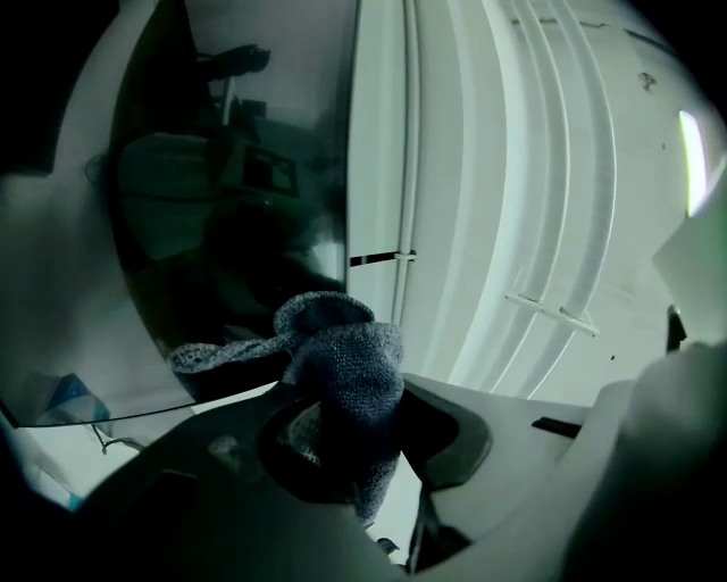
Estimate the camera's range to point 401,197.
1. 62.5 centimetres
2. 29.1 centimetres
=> 1.
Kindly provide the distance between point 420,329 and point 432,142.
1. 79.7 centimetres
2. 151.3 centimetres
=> 1.
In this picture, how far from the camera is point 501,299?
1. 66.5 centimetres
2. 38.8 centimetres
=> 1.
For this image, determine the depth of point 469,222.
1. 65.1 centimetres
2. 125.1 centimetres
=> 1.
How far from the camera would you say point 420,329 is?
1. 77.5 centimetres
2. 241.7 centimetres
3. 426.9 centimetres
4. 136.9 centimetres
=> 1.
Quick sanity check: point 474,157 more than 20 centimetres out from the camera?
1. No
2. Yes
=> 2.
